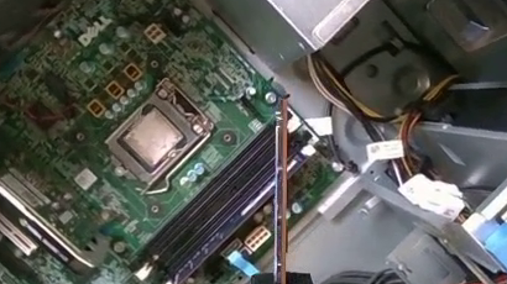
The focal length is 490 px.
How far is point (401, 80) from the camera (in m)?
0.379
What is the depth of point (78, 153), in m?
0.356
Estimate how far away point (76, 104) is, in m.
0.353
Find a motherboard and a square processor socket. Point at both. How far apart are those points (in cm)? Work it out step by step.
Motherboard: at (105, 168), depth ≈ 35.8 cm
Square processor socket: at (165, 130), depth ≈ 35.3 cm
Difference in the image plane ≈ 5.2 cm
Depth difference = 35.8 - 35.3 = 0.5 cm
Total distance = √(difference in the image plane² + depth difference²) = √(5.2² + 0.5²) = 5.2 cm
